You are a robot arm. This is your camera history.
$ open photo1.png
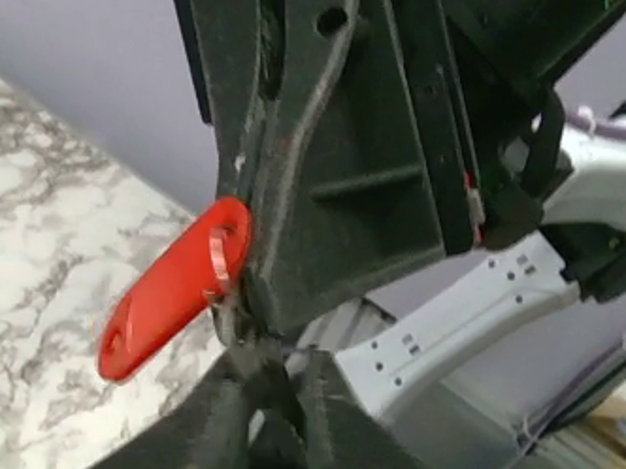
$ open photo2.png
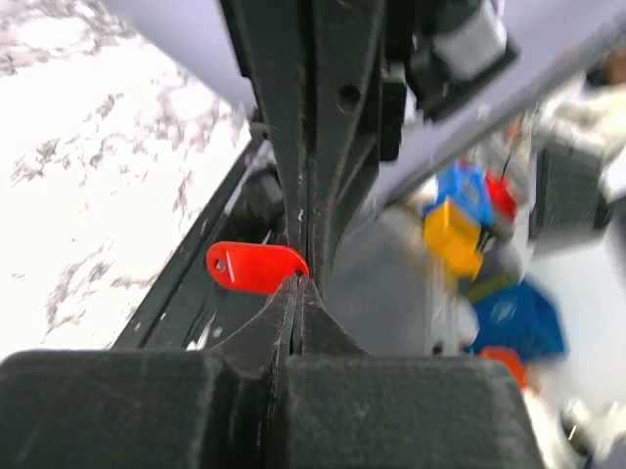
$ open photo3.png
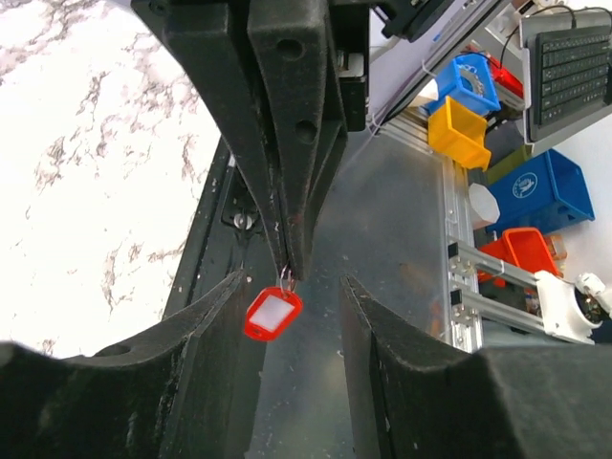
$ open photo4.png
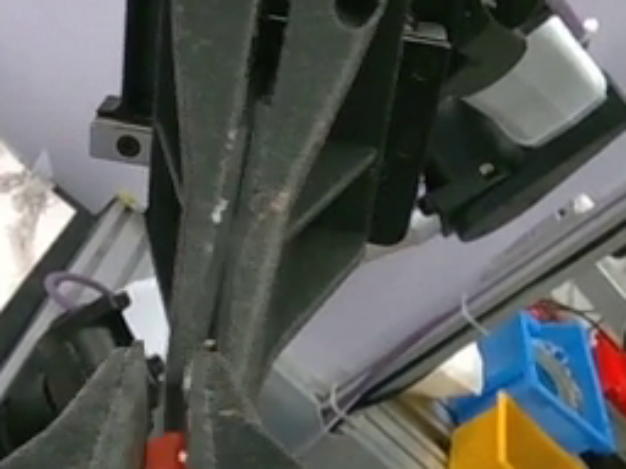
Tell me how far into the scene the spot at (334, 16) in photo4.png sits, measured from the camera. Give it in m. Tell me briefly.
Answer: Around 0.172 m.
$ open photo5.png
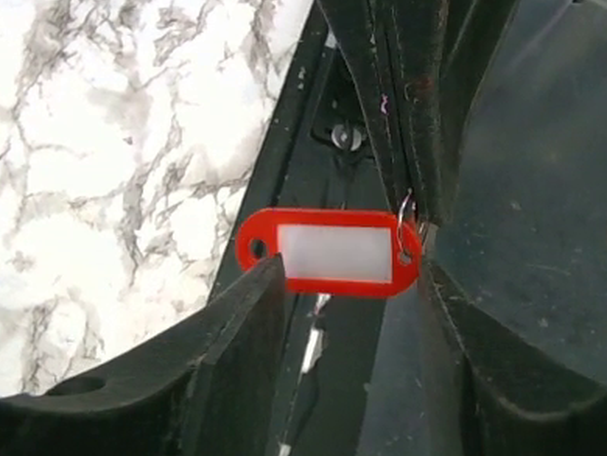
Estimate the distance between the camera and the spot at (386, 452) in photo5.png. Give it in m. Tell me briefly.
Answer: Roughly 0.520 m.
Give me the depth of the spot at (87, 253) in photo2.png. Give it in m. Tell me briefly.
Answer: Somewhere near 0.465 m.
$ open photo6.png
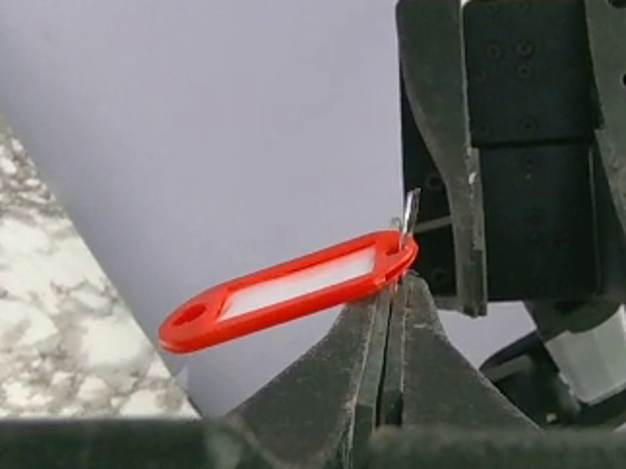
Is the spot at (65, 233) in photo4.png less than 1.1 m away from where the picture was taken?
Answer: yes
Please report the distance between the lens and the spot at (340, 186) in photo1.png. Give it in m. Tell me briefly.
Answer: Close to 0.164 m.
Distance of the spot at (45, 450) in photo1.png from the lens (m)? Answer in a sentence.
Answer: I'd say 0.578 m.
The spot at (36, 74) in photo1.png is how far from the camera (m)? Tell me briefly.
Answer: 0.904 m from the camera.
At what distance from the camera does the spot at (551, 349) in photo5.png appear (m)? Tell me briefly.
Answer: 0.597 m or so.
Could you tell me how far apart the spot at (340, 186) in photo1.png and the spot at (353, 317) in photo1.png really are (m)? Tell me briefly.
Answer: ~0.733 m
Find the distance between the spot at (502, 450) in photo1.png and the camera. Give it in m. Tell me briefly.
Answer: Roughly 0.849 m.
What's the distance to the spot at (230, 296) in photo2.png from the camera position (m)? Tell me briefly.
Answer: Somewhere near 0.560 m.
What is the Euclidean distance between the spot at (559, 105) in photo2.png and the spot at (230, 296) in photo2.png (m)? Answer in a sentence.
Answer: I get 1.333 m.
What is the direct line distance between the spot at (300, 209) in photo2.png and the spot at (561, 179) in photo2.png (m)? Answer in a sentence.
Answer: The distance is about 0.596 m.
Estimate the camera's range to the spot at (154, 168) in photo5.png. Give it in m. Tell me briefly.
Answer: Approximately 0.542 m.
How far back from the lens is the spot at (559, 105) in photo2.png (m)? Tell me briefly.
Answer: Around 1.301 m.
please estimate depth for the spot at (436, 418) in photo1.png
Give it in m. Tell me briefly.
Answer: Looks like 0.832 m.
